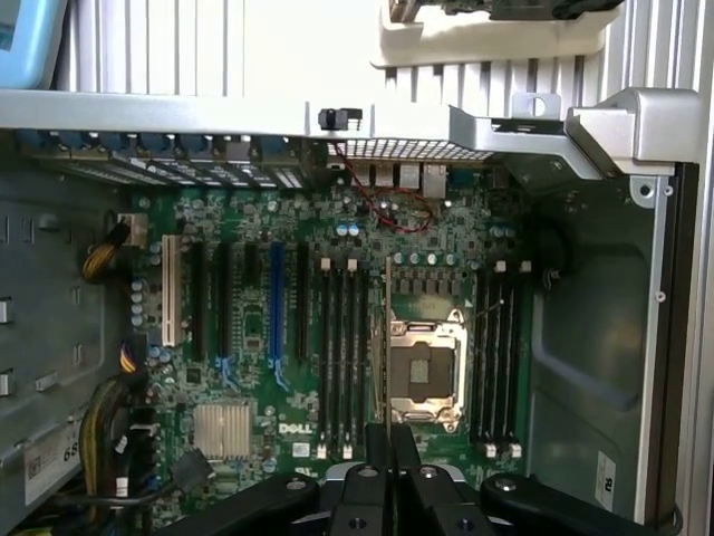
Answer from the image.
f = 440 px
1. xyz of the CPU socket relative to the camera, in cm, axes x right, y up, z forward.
(5.8, -6.4, 35.7)
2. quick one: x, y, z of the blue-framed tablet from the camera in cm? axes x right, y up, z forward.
(-23.7, 18.2, 31.8)
